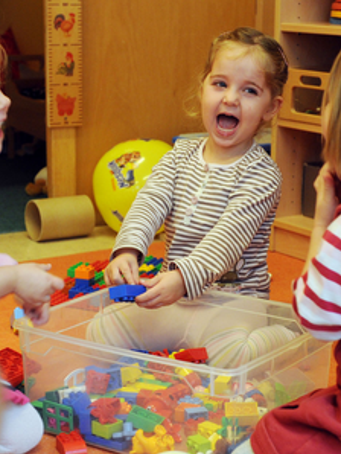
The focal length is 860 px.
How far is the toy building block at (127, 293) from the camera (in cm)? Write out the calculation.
Edge pixels: (108, 291), (145, 291)
True size ≈ 6.0 cm
Apparent size = 145 − 108 = 37 px
Depth = focal length × true size ÷ apparent size = 860 × 6.0 ÷ 37 = 139.5 cm
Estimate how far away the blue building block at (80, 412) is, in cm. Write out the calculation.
Edge pixels: (69, 394), (92, 434)
True size ≈ 7.0 cm
Apparent size = √((92 − 69)² + (434 − 394)²) = 46 px
Depth = focal length × true size ÷ apparent size = 860 × 7.0 ÷ 46 = 130.9 cm
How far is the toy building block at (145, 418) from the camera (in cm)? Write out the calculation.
Edge pixels: (131, 408), (162, 422)
True size ≈ 5.1 cm
Apparent size = √((162 − 131)² + (422 − 408)²) = 34 px
Depth = focal length × true size ÷ apparent size = 860 × 5.1 ÷ 34 = 129.0 cm
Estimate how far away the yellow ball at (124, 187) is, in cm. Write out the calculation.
Edge pixels: (160, 140), (106, 224)
True size ≈ 28.6 cm
Apparent size = √((160 − 106)² + (224 − 140)²) = 100 px
Depth = focal length × true size ÷ apparent size = 860 × 28.6 ÷ 100 = 246.0 cm
